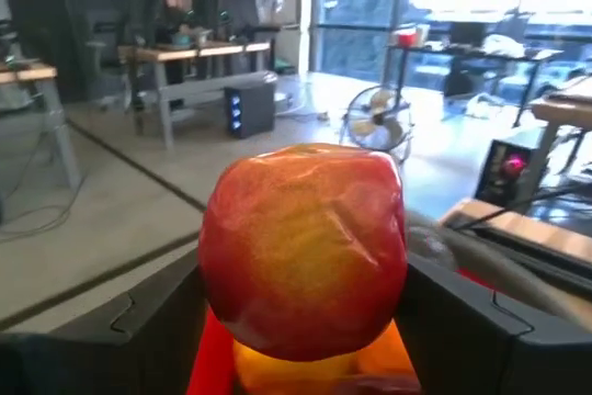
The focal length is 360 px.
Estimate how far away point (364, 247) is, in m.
0.083
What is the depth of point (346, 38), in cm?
463.6
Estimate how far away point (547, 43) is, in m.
3.391
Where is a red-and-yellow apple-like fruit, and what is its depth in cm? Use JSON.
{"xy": [303, 247], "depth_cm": 8.2}
